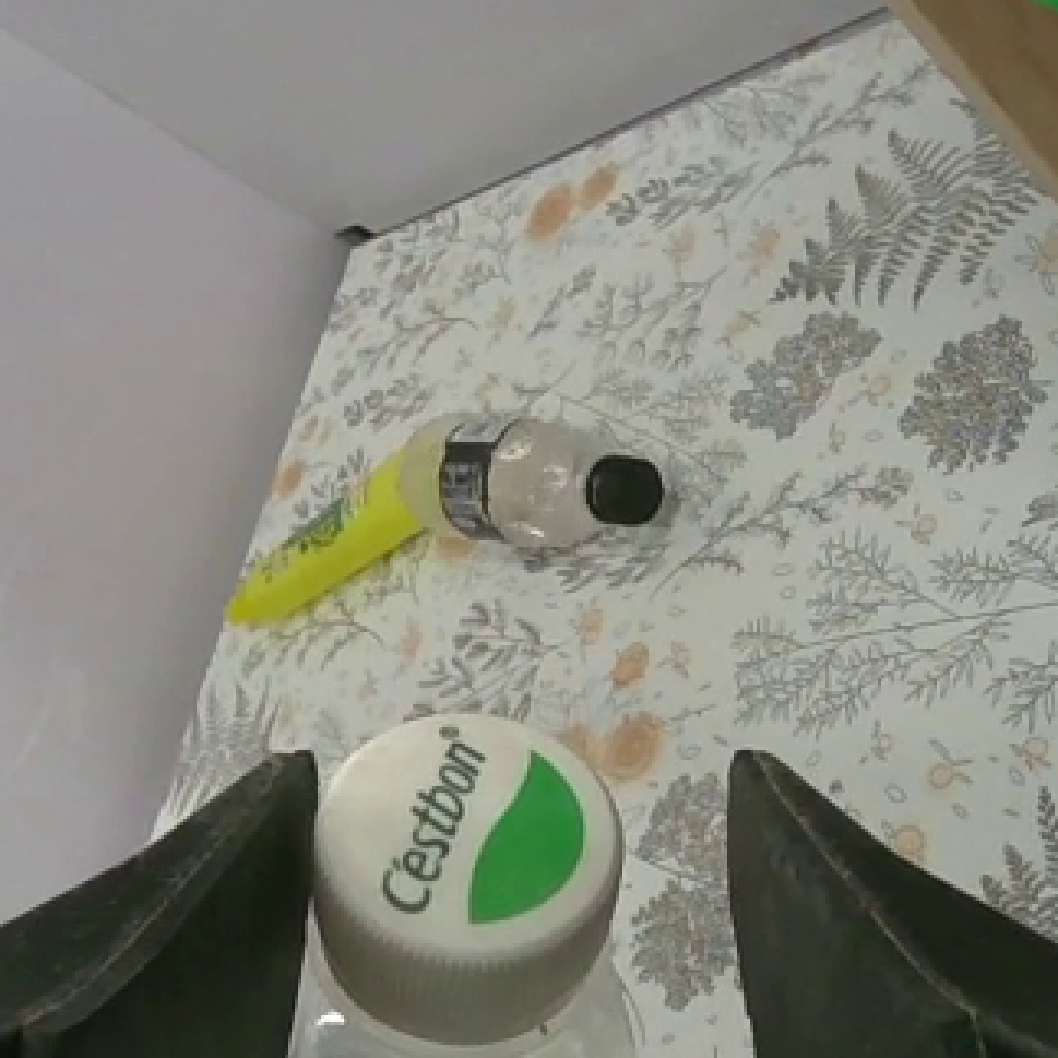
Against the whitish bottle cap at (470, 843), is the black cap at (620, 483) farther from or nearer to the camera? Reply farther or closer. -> Farther.
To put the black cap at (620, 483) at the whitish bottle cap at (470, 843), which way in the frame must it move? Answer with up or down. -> Down.
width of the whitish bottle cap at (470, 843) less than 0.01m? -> No.
